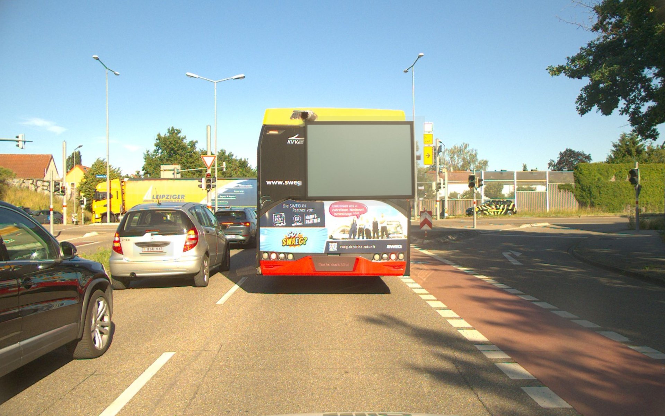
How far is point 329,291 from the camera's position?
394 inches

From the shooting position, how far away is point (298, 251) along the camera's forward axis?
9.01 metres

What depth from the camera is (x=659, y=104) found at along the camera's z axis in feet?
50.9

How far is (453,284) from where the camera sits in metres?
11.1

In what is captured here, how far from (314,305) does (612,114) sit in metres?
10.8

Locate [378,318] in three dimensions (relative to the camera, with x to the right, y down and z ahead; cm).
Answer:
(56, 149, 769)

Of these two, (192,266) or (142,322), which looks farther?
(192,266)

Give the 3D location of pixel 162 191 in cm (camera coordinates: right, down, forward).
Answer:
(-1577, -114, 5023)

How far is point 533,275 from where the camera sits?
41.4ft

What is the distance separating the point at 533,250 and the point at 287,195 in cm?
1271

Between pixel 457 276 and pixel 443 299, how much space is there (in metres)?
3.15

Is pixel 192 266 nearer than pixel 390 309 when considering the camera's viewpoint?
No

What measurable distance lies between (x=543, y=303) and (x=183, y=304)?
5737 millimetres

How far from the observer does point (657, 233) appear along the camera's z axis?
2461 centimetres

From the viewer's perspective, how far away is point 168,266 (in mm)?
10172

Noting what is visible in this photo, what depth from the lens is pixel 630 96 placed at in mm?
14630

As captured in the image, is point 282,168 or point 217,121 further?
point 217,121

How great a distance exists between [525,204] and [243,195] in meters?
34.0

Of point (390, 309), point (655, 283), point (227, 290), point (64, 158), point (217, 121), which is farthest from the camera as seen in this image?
point (64, 158)

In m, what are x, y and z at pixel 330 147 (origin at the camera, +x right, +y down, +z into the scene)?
(-0.12, -0.87, 9.04)

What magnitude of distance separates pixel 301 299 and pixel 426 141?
22.9 m

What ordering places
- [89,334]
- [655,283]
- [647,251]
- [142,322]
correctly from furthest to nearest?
1. [647,251]
2. [655,283]
3. [142,322]
4. [89,334]

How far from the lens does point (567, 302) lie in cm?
916
